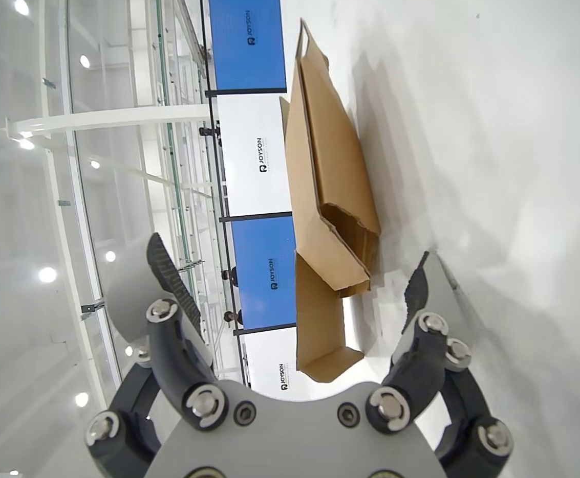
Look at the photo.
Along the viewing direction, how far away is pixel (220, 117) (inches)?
110.1 in
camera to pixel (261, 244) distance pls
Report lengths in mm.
2969 mm
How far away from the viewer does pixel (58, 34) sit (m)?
3.415 m
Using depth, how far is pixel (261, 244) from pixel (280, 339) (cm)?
125.4 cm
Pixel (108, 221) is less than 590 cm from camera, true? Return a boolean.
True
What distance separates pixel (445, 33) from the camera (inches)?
3.6 in
